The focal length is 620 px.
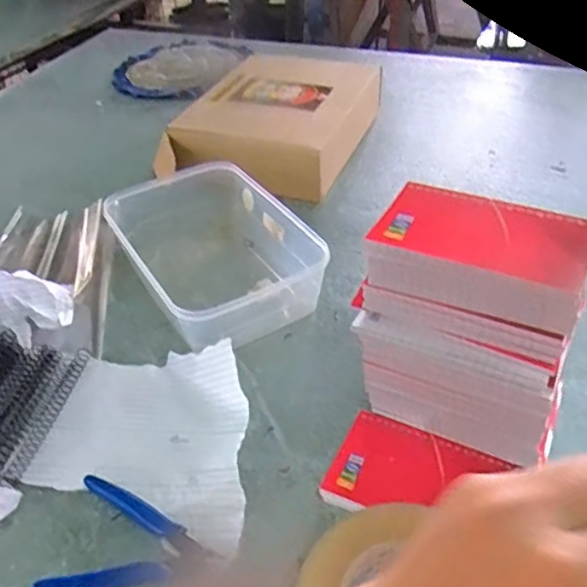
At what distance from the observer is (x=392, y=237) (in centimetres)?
40.7

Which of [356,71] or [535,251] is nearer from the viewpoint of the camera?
[535,251]

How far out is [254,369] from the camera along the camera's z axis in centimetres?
56.8

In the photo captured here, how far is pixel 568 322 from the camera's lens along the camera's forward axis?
37.3cm

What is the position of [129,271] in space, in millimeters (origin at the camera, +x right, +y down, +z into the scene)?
(-181, -24, 689)

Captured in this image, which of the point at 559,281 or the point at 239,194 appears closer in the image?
the point at 559,281

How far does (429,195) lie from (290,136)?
39.1 centimetres

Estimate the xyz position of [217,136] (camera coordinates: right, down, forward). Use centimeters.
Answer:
(-9.6, -20.0, 79.6)

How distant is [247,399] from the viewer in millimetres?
520

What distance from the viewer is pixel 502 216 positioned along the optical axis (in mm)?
417

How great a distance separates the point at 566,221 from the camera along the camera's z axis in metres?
0.407

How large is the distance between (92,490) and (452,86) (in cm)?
93.5

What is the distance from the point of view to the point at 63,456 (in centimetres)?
50.1

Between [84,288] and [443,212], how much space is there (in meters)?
0.423

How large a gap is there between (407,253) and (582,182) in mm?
523

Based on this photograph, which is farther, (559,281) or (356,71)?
(356,71)

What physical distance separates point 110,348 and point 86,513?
18.6cm

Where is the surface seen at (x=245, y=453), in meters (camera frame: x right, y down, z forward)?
(-0.038, 0.126, 0.491)

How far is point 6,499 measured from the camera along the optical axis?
42.7cm

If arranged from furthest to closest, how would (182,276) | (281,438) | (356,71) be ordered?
(356,71), (182,276), (281,438)

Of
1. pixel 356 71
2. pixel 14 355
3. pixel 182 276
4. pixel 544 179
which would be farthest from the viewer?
pixel 356 71

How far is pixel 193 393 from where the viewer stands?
53.3cm

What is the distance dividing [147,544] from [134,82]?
0.917 metres
